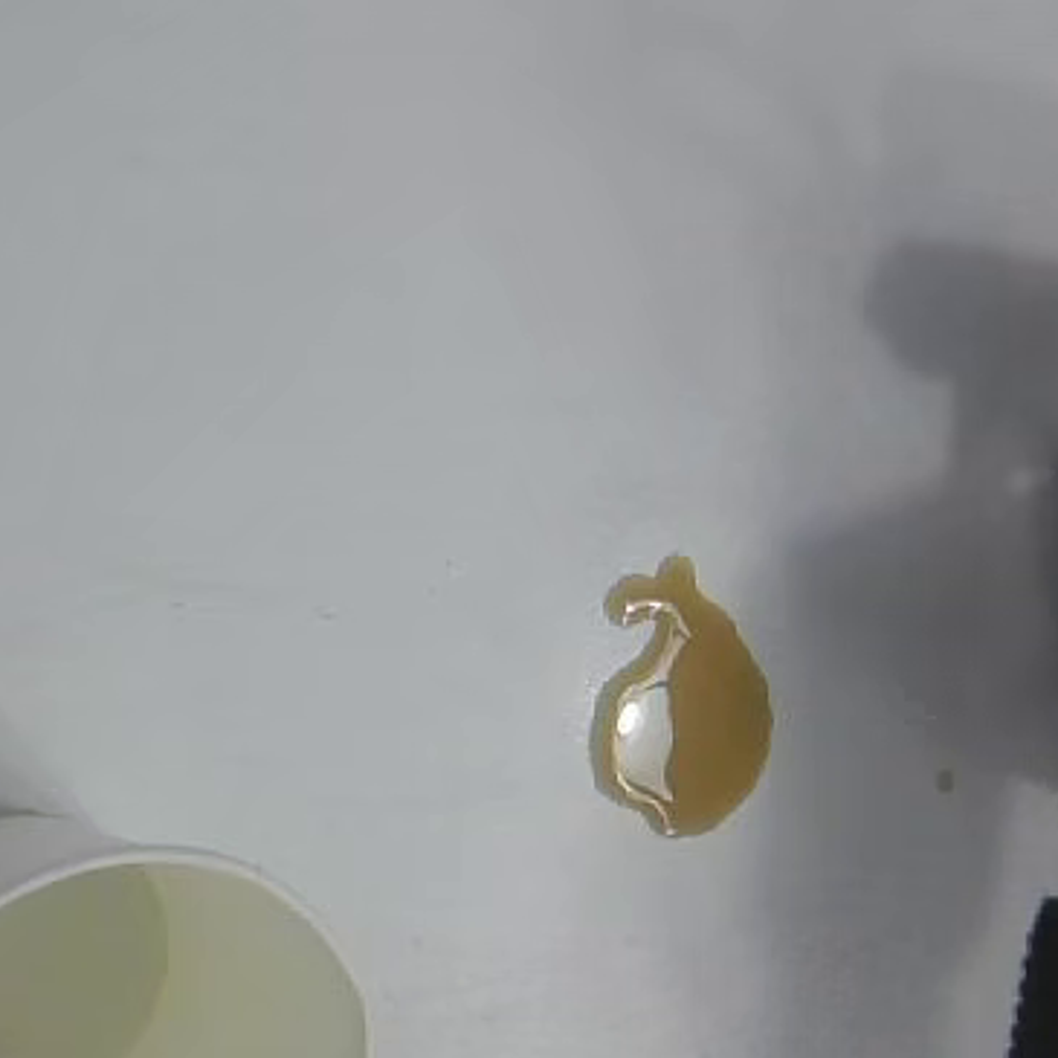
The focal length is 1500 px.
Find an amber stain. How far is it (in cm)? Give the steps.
Position in the image: (697, 673)
Endpoints: (670, 834), (698, 586)
Size in pixels = √((698 - 670)² + (834 - 586)²) = 250 px
True size ≈ 5.3 cm
Distance = focal length · true size / size in pixels = 1500 · 5.3 / 250 = 31.8 cm
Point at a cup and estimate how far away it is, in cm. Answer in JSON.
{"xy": [166, 1007], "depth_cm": 25.9}
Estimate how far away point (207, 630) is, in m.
0.27
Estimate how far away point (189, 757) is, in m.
0.27
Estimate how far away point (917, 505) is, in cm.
34.3
